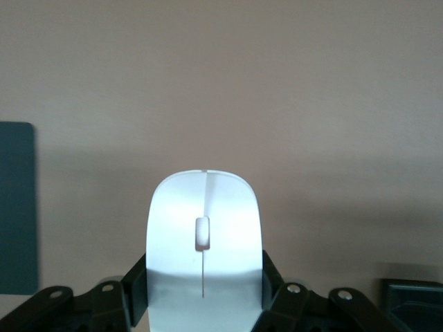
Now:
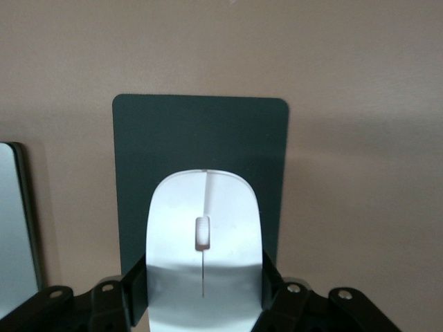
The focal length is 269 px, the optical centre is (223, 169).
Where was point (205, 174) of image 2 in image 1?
moved
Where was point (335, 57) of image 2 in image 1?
[61, 90]
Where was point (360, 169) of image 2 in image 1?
[91, 176]
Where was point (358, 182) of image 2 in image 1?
[91, 187]
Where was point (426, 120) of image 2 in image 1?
[134, 137]
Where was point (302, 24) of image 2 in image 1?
[35, 67]
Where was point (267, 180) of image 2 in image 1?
[20, 186]
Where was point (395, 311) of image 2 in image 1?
hidden
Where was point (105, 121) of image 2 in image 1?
out of view
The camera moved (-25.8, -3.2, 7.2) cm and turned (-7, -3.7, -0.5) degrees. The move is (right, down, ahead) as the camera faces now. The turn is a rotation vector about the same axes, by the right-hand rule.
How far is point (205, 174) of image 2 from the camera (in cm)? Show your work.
In image 1: it moved, so can't triangulate
Depth by eye ≈ 12.7 cm
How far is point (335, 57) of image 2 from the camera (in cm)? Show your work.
In image 1: (61, 90)
Lens distortion: small
With the camera's turn undone = (61, 90) rotated by (7, 3.7, 0.5) degrees = (78, 55)
Parallax in x = 78 - 335 = -257 px
Pixels from centre = 78 - 223 = -145 px
Depth = (focal length * move right - pixels from centre * move ahead) / parallax = (269 * (-25.8) - (-145) * 7.2) / (-257) = (-6940.2 - (-1044)) / (-257) = -5896.2 / (-257) = 22.9 cm
